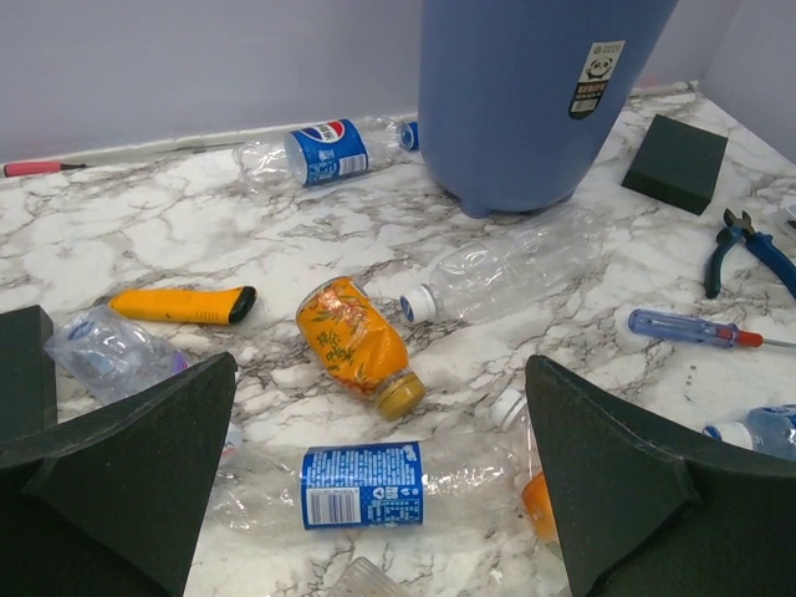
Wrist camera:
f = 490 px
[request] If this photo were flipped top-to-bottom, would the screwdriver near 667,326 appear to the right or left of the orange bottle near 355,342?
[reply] right
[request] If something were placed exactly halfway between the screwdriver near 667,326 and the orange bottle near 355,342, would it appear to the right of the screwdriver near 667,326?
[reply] no
